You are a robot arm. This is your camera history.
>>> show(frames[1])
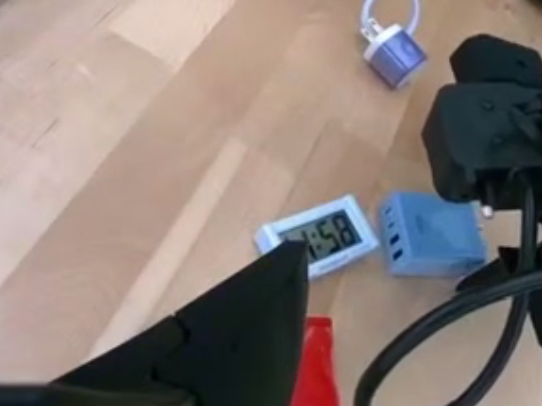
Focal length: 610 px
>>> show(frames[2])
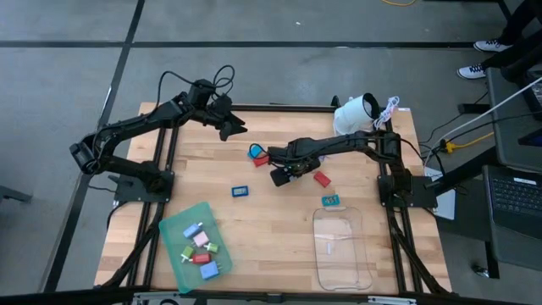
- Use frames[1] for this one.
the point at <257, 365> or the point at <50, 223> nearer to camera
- The point at <257, 365>
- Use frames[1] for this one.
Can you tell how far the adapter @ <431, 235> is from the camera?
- ~352 millimetres
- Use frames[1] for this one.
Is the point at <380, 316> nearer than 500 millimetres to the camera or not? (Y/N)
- Y
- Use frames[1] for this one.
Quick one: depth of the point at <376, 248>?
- ~366 millimetres
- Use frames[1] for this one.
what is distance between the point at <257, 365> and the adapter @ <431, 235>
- ~290 millimetres
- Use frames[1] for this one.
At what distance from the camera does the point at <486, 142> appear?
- ~259 millimetres
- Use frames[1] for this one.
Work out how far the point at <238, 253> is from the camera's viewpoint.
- ~334 millimetres
